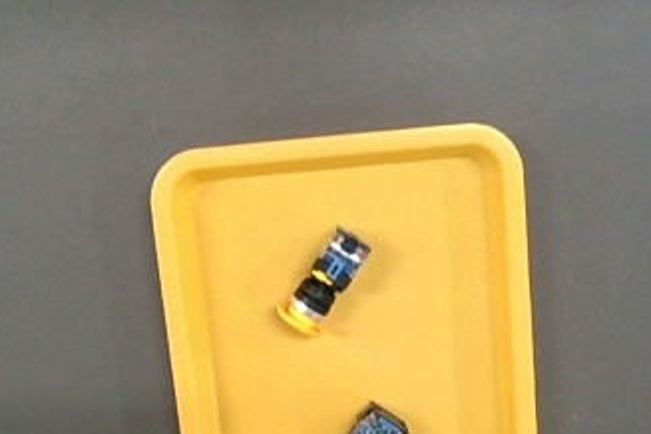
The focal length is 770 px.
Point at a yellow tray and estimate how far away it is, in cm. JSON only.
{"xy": [427, 339], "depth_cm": 59.0}
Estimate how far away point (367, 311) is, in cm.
58.9
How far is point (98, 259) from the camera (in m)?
0.594
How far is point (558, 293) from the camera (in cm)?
58.3
